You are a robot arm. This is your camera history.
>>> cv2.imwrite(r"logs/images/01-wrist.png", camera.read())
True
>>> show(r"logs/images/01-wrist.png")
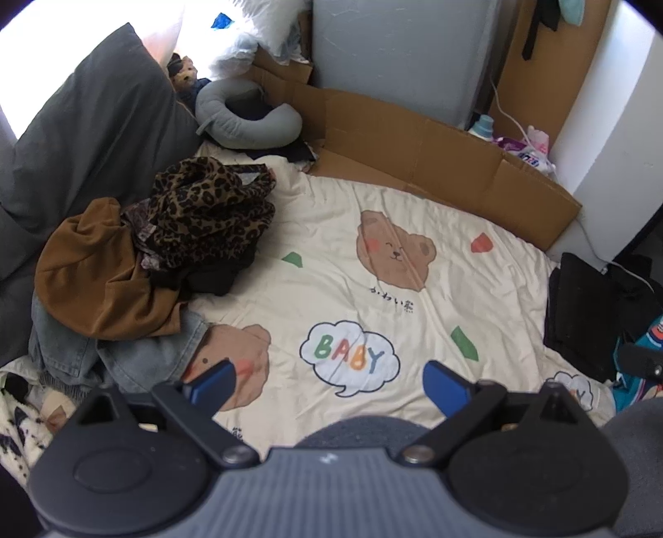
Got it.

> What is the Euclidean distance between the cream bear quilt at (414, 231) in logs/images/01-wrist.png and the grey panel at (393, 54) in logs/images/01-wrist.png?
17 in.
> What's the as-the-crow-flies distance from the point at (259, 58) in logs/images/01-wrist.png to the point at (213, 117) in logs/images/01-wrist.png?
9 in.
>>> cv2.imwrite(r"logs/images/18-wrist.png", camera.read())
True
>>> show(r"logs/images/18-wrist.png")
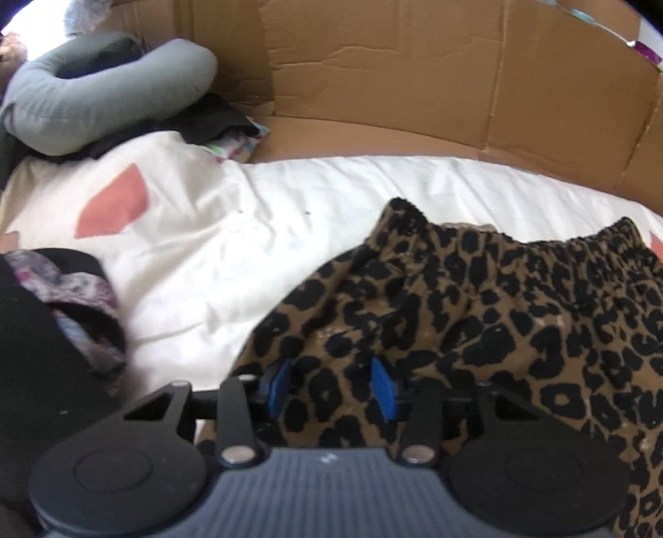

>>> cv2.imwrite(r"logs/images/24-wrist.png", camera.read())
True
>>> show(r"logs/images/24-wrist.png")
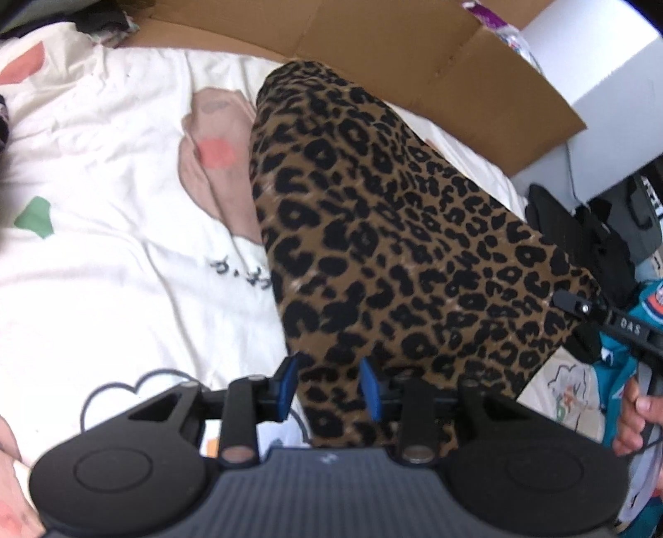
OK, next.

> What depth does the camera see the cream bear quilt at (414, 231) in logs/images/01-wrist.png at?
27 in.
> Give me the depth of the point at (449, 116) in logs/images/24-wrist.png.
14 in.
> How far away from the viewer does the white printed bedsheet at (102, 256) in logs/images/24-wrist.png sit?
6 in.
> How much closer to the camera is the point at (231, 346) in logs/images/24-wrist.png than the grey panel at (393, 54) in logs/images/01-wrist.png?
15 in.
